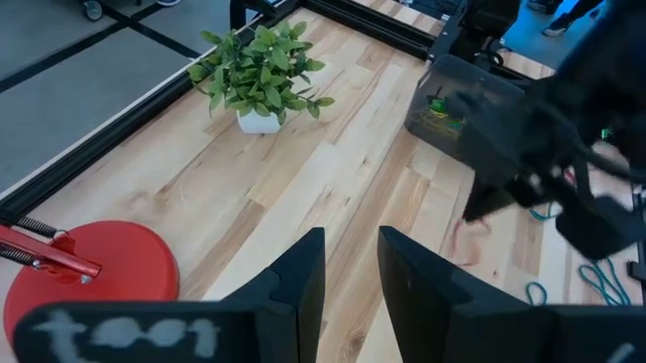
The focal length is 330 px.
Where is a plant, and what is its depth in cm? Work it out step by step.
Position in the image: (249, 71)
Opposite edges: (255, 34), (264, 115)
Size in the image = √((264 − 255)² + (115 − 34)²) = 81 px
Physical size ≈ 8.9 cm
Distance = focal length × physical size / size in the image = 330 × 8.9 / 81 = 36.3 cm
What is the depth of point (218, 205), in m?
0.419
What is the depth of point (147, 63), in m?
1.774
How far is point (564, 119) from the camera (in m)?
0.224
